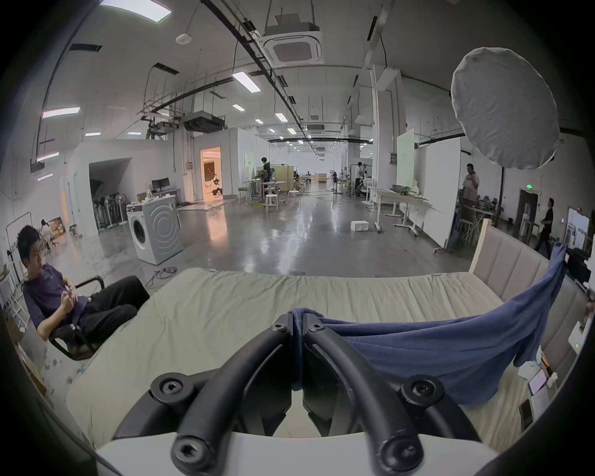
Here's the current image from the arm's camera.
Order the spot at pixel <360, 307> and the spot at pixel <364, 201> by distance to the camera: which is closest? Answer in JSON. -> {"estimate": "spot at pixel <360, 307>"}
Order the spot at pixel <381, 178> and the spot at pixel <428, 253> by distance to the camera: which is closest? Answer in JSON. -> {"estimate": "spot at pixel <428, 253>"}
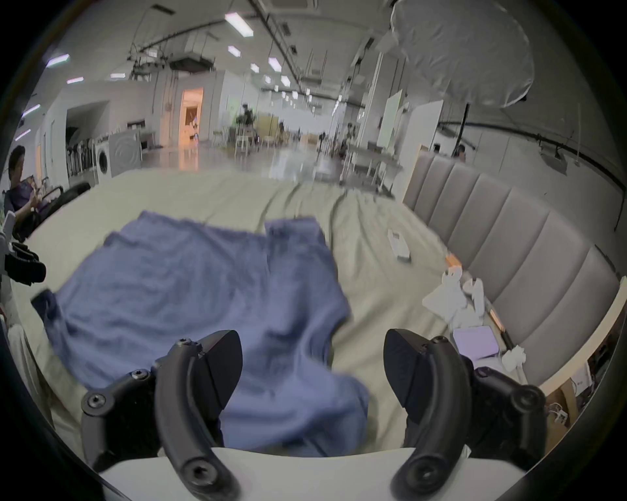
Order the spot at pixel <370, 207> and the spot at pixel <293, 397> by distance to the camera: which is closest? Answer in JSON. -> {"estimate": "spot at pixel <293, 397>"}
Order the spot at pixel <327, 88> and the spot at pixel <426, 220> by distance to the camera: which is closest? Answer in JSON. -> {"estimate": "spot at pixel <426, 220>"}
